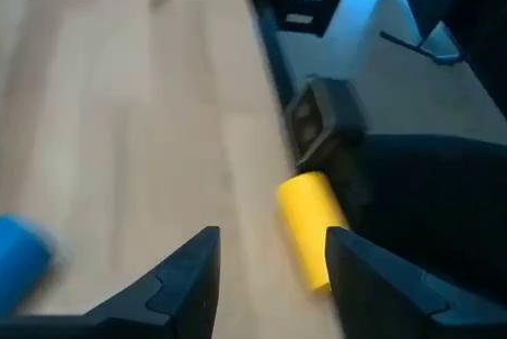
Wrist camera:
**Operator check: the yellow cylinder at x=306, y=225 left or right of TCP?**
right

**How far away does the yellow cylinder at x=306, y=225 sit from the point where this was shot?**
about 7.5 inches

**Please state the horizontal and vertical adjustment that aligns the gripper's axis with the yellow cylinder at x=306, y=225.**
right by 1.0 inches, then down by 1.2 inches

